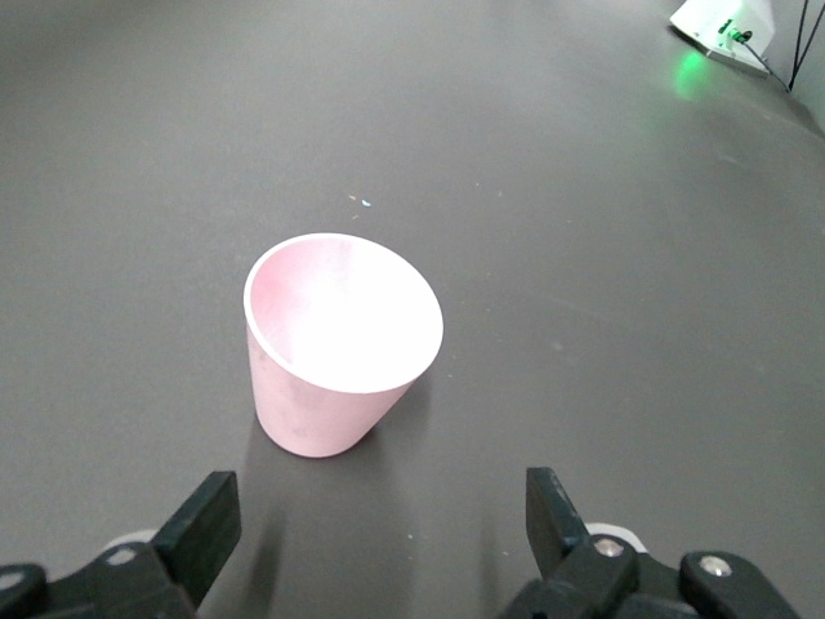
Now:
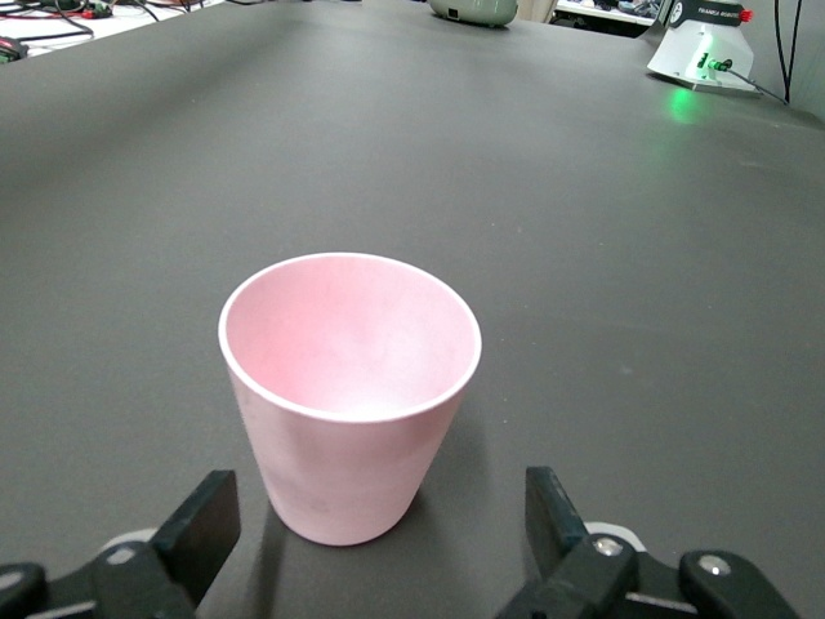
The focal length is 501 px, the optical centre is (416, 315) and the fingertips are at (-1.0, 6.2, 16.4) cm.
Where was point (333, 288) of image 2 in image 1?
[331, 262]
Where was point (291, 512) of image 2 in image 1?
[276, 431]
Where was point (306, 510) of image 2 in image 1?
[288, 432]
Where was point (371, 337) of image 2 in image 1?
[357, 308]
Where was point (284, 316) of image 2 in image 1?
[290, 283]
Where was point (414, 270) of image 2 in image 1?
[400, 260]
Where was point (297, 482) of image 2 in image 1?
[287, 415]
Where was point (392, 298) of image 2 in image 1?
[377, 279]
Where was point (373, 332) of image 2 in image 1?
[359, 304]
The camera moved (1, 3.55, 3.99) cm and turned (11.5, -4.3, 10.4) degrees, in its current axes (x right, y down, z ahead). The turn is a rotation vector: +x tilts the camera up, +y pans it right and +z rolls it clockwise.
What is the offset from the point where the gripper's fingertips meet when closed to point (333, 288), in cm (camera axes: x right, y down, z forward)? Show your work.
In image 1: (331, 262)
Lens distortion: small
Corrected for the turn = (331, 262) rotated by (-11.5, 4.3, -10.4) degrees = (370, 375)
Disparity in y = 375 - 288 = 87 px
Pixels from centre = 375 - 315 = 60 px
Depth = (focal length * move down - pixels from centre * move ahead) / disparity = (501 * 3.55 - 60 * 3.99) / 87 = (1778.55 - 239.4) / 87 = 1539.15 / 87 = 17.7 cm
Right of the camera = (x - centre x) * depth / focal length = (333 - 416) * 17.7 / 501 = -2.9 cm
Down from the camera = (y - centre y) * depth / focal length = (288 - 315) * 17.7 / 501 = -1.0 cm
Offset = (right, down, depth) - fingertips = (-2.9, -1.0, 17.7) - (-1.0, 6.2, 16.4) = (-1.9, -7.2, 1.3) cm
If I closed now, would that point be between the fingertips? no
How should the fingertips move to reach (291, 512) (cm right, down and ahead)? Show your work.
In image 1: (276, 431)
Lens distortion: small
Corrected for the turn = (276, 431) rotated by (-11.5, 4.3, -10.4) degrees = (341, 562)
Disparity in x = 341 - 291 = 50 px
Pixels from centre = 341 - 416 = -75 px
Depth = (focal length * move right - pixels from centre * move ahead) / disparity = (501 * 1 - (-75) * 3.99) / 50 = (501 - (-299.25)) / 50 = 800.25 / 50 = 16.0 cm
Right of the camera = (x - centre x) * depth / focal length = (291 - 416) * 16.0 / 501 = -4.0 cm
Down from the camera = (y - centre y) * depth / focal length = (512 - 315) * 16.0 / 501 = 6.3 cm
Offset = (right, down, depth) - fingertips = (-4.0, 6.3, 16.0) - (-1.0, 6.2, 16.4) = (-3.0, 0.1, -0.4) cm
If I closed now, would that point be between the fingertips? maybe
